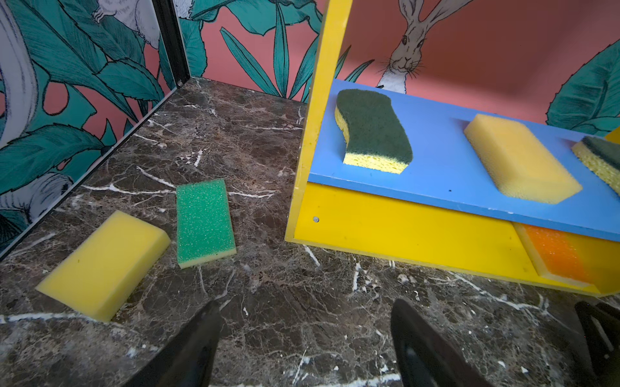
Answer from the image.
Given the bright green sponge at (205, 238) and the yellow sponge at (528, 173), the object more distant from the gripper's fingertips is the yellow sponge.
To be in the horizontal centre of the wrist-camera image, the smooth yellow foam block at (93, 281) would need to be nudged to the right.
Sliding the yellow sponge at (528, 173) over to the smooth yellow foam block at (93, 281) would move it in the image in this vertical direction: down.
